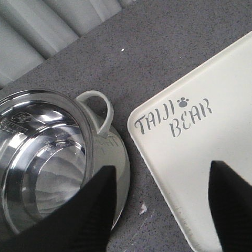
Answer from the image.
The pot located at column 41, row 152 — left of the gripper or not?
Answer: Yes.
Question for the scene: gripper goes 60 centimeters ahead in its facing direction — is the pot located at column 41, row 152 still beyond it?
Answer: No.
